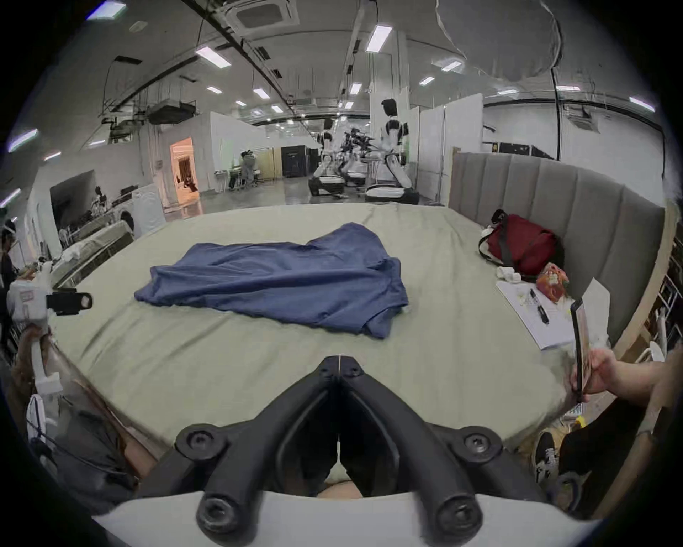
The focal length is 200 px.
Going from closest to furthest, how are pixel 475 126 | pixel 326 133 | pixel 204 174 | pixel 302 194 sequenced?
pixel 475 126
pixel 326 133
pixel 302 194
pixel 204 174

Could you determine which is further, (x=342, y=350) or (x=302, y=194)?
(x=302, y=194)

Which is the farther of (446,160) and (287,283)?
(446,160)

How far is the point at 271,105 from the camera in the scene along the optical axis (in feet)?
18.93

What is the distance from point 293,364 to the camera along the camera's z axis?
0.25m

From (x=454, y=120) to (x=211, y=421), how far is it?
356.4 centimetres

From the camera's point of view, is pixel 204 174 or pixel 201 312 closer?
pixel 201 312

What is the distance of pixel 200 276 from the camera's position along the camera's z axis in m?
0.39

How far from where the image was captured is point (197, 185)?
560.3 cm

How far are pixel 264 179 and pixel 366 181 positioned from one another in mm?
4604

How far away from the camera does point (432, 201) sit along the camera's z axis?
313.1 cm

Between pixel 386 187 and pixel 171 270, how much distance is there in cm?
250.5

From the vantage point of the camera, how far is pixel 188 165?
5264mm

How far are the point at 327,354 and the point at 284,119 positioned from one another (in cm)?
880.9

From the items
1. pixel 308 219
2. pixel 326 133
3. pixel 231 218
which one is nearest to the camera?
pixel 308 219

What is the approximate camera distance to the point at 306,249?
0.52 meters

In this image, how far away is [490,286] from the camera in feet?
1.27

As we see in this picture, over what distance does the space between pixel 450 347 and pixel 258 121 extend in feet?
30.20

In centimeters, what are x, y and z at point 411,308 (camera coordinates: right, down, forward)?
(12.4, 6.1, 34.2)

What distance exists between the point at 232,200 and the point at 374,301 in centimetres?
534.5

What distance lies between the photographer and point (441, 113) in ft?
7.61

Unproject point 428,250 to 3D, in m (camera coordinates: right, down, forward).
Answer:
(0.251, -0.069, 0.545)

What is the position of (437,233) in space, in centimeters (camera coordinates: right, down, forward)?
(34.2, -14.4, 66.4)
